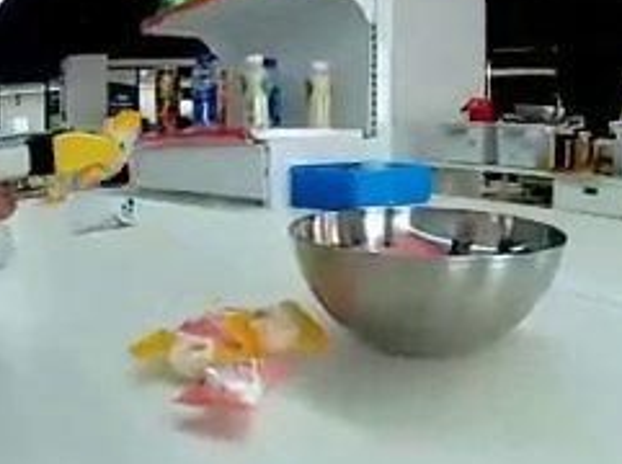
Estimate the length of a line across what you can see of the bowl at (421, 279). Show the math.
Real size ≈ 15.6 cm
Opposite edges: (308, 280), (551, 280)
Size in the image = 551 - 308 = 243 px
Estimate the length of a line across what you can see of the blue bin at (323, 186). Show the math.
Real size ≈ 31.7 cm
Opposite edges: (290, 186), (432, 186)
Size in the image = 432 - 290 = 142 px
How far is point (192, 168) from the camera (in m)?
1.31
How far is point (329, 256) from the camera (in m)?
0.33
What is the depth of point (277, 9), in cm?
123.5
